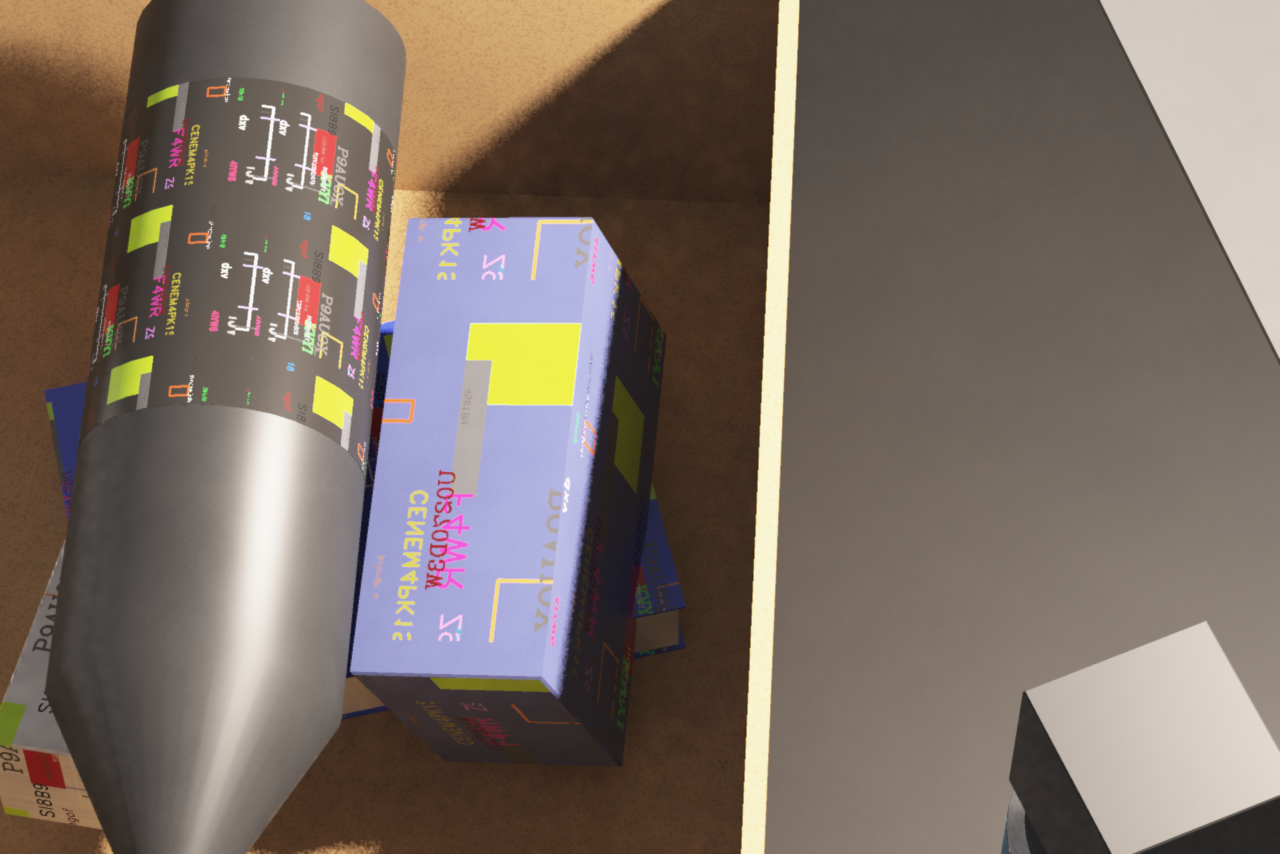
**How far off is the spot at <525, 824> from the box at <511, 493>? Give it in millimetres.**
128 millimetres

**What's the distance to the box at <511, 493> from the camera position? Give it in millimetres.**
1183 millimetres

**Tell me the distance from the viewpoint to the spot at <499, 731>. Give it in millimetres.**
1221 millimetres

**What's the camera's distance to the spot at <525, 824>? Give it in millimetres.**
1253 millimetres

